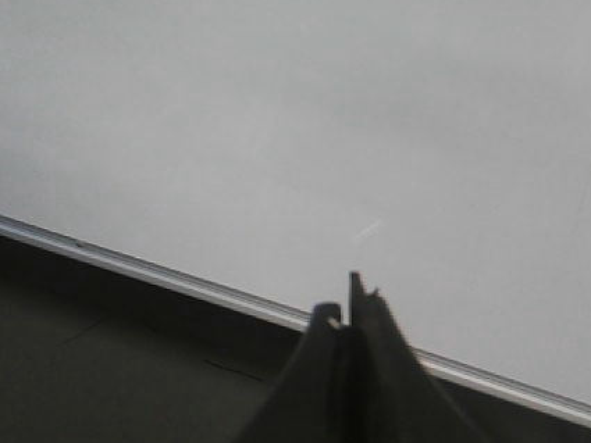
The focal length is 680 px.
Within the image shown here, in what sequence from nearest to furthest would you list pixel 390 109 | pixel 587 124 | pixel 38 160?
pixel 587 124 → pixel 390 109 → pixel 38 160

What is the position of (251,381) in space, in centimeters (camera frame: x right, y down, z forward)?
(-7.7, 28.1, 125.2)

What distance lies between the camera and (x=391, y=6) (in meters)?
0.418

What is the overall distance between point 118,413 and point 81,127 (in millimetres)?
820

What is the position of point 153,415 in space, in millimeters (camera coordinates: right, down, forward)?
(-239, 329, 1224)

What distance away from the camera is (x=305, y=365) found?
92 mm

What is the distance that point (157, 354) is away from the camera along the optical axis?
128.2 cm

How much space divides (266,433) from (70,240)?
522 mm

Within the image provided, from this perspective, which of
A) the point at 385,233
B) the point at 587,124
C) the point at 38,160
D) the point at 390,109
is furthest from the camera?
the point at 38,160

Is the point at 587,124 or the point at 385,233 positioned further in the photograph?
the point at 385,233

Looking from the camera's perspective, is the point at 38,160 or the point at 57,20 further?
the point at 38,160

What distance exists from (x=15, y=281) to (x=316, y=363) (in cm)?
137.6

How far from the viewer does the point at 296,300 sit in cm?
52.7

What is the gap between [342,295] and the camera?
0.513m

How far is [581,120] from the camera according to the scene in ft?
1.348

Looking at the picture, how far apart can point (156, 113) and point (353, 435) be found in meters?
0.430

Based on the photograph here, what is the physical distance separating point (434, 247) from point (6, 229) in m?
0.345

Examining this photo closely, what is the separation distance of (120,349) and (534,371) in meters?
0.942

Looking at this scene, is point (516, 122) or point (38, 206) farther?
point (38, 206)

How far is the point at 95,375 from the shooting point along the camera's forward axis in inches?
49.68

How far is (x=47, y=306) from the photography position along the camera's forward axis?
133.4cm

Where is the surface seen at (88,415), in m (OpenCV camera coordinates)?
(-0.348, 0.326, 1.223)

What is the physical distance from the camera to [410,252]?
482 millimetres
